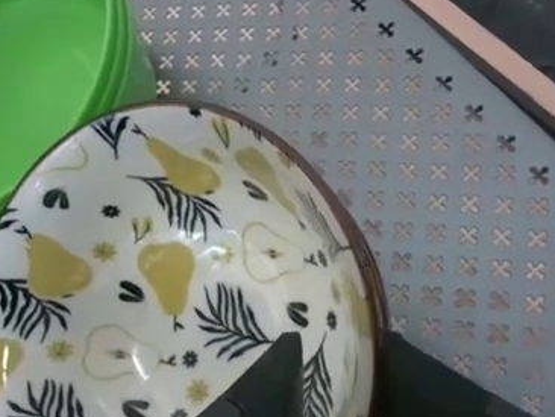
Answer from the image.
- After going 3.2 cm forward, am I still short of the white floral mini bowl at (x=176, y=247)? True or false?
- True
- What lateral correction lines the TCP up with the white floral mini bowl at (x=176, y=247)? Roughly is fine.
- Left 0.05 m
